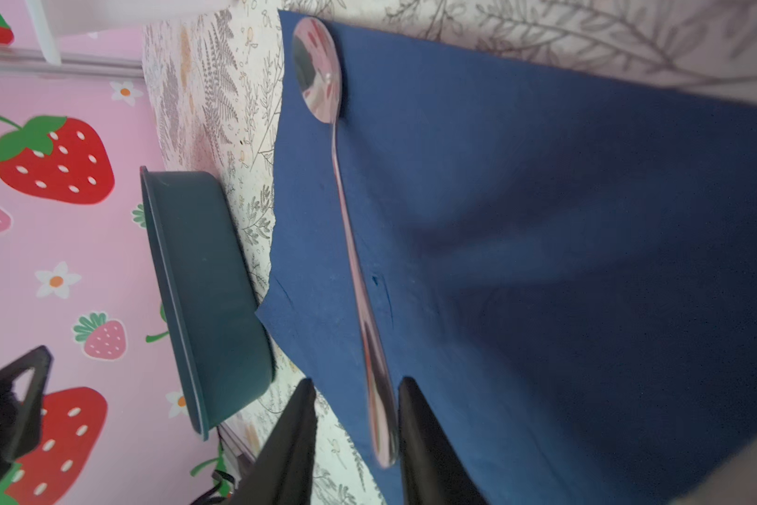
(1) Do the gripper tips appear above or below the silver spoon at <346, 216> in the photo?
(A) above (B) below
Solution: (B)
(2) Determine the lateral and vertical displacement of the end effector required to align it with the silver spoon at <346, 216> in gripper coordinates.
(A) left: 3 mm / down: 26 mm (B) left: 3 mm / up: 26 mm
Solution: (B)
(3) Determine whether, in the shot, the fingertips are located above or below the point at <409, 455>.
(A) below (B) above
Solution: (B)
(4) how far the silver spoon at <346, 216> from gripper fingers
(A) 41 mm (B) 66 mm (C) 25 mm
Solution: (B)
